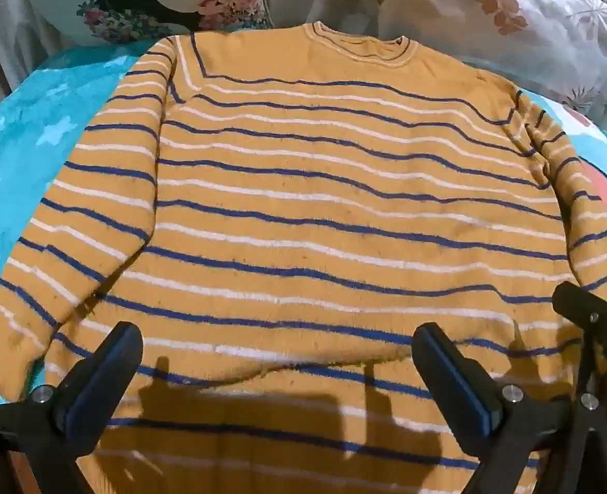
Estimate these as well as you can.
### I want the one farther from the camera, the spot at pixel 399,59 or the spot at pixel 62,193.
The spot at pixel 399,59.

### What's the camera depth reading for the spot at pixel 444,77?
31.3 cm.

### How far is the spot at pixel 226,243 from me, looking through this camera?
20.2 cm.

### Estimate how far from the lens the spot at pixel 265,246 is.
20.2 cm.

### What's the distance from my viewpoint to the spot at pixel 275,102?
26.0 cm.

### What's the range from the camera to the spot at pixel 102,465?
11.9 cm.

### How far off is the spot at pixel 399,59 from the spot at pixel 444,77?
6.0 cm.

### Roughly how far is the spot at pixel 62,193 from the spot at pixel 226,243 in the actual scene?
14.1 cm.

